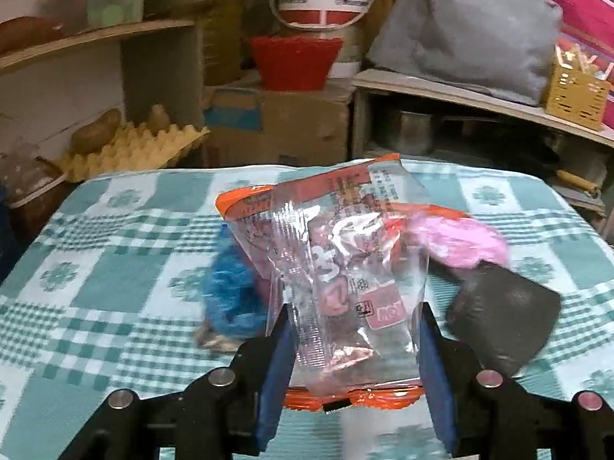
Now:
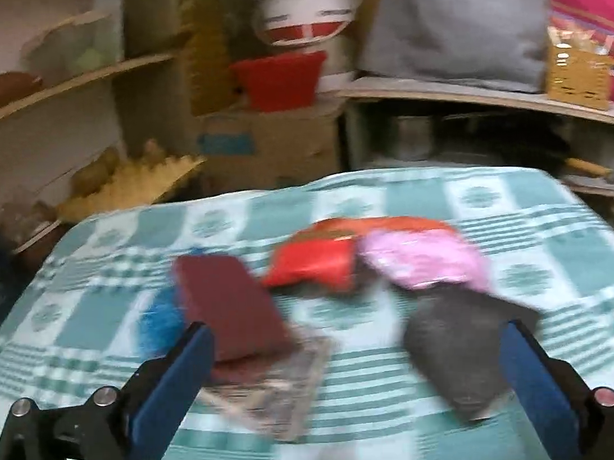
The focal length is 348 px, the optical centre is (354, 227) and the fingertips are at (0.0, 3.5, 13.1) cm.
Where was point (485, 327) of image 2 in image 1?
[524, 298]
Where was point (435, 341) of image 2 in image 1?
[481, 311]
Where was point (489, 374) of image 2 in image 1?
[525, 340]
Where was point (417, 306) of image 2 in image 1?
[457, 281]
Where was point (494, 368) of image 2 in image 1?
[529, 336]
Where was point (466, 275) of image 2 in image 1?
[496, 259]
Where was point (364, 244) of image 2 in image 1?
[408, 224]
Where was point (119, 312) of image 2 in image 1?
[148, 273]
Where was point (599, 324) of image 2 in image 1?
[594, 312]
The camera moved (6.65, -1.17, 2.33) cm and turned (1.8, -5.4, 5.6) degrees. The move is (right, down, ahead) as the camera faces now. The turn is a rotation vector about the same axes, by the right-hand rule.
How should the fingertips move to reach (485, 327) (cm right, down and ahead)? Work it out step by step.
Match in image 1: (524, 298)
Lens distortion: too large to triangulate
Depth ≈ 16.6 cm
Right of the camera ≈ 6.8 cm
Down from the camera ≈ 5.2 cm
From the fingertips = (right, down, depth) - fingertips = (6.8, 5.2, 16.6) - (0.0, 3.5, 13.1) = (6.8, 1.7, 3.5) cm
Between the fingers? no
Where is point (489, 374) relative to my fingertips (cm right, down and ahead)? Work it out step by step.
Match in image 1: (525, 340)
Lens distortion: too large to triangulate
Depth ≈ 15.5 cm
Right of the camera ≈ 6.8 cm
Down from the camera ≈ 7.4 cm
From the fingertips = (right, down, depth) - fingertips = (6.8, 7.4, 15.5) - (0.0, 3.5, 13.1) = (6.8, 3.9, 2.4) cm
Between the fingers? no
